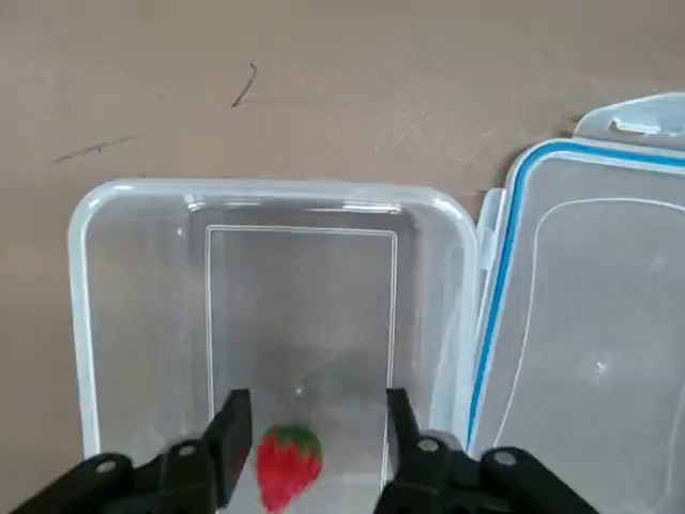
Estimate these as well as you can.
The distance from the fingertips to the strawberry at (287, 467) is 2 inches.
